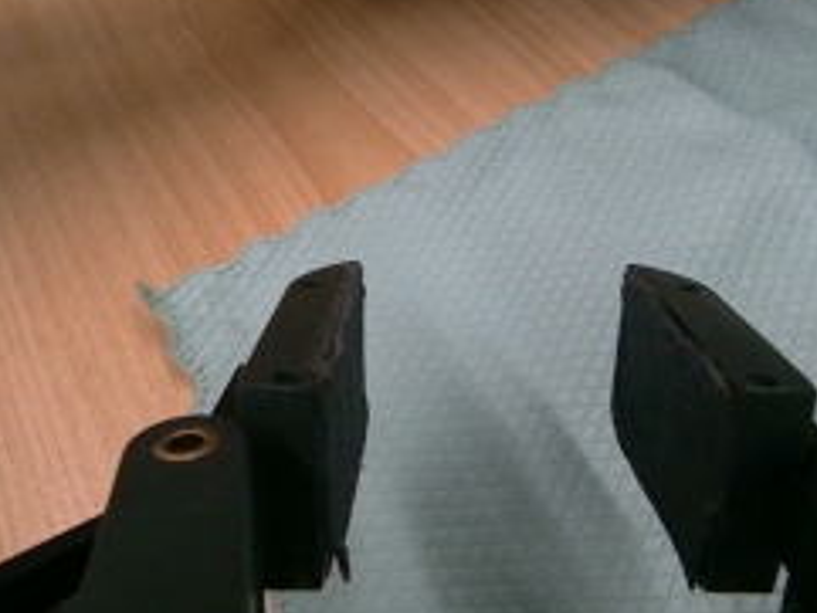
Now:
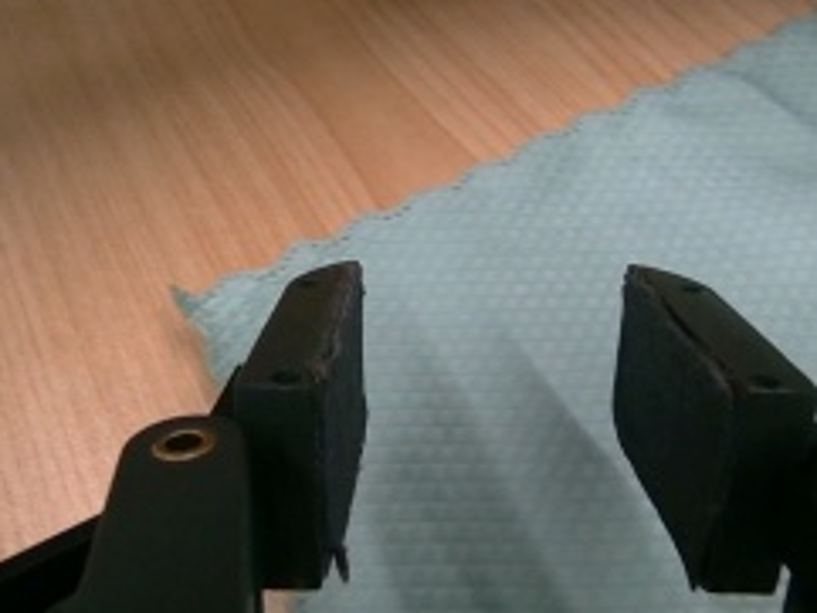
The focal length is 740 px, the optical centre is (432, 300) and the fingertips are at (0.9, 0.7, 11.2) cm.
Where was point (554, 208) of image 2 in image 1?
[485, 194]
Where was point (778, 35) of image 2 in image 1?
[697, 23]
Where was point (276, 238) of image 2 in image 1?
[235, 237]
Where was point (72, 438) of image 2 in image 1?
[56, 423]
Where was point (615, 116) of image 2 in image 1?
[543, 108]
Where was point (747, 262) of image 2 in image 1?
[661, 229]
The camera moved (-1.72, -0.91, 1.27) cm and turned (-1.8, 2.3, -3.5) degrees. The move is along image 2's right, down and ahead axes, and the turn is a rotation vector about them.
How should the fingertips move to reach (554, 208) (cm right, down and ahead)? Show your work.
In image 1: (485, 194)
Lens distortion: small
With the camera's turn undone = (485, 194) rotated by (1.8, -2.3, 3.5) degrees = (463, 173)
Parallax in x = 463 - 554 = -91 px
Pixels from centre = 463 - 432 = 31 px
Depth = (focal length * move right - pixels from centre * move ahead) / parallax = (740 * (-1.72) - 31 * 1.27) / (-91) = (-1272.8 - 39.37) / (-91) = -1312.17 / (-91) = 14.4 cm
Right of the camera = (x - centre x) * depth / focal length = (554 - 432) * 14.4 / 740 = 2.4 cm
Down from the camera = (y - centre y) * depth / focal length = (208 - 300) * 14.4 / 740 = -1.8 cm
From the fingertips = (right, down, depth) - fingertips = (2.4, -1.8, 14.4) - (0.9, 0.7, 11.2) = (1.5, -2.5, 3.2) cm
Would the fingertips close on that exact spot? no
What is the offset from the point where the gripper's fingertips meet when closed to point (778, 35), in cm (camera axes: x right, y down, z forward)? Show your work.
In image 1: (697, 23)
Lens distortion: small
With the camera's turn undone = (697, 23) rotated by (1.8, -2.3, 3.5) degrees = (684, 16)
Parallax in x = 684 - 778 = -94 px
Pixels from centre = 684 - 432 = 252 px
Depth = (focal length * move right - pixels from centre * move ahead) / parallax = (740 * (-1.72) - 252 * 1.27) / (-94) = (-1272.8 - 320.04) / (-94) = -1592.84 / (-94) = 16.9 cm
Right of the camera = (x - centre x) * depth / focal length = (778 - 432) * 16.9 / 740 = 7.9 cm
Down from the camera = (y - centre y) * depth / focal length = (35 - 300) * 16.9 / 740 = -6.1 cm
From the fingertips = (right, down, depth) - fingertips = (7.9, -6.1, 16.9) - (0.9, 0.7, 11.2) = (7.0, -6.8, 5.7) cm
Would the fingertips close on that exact spot? no
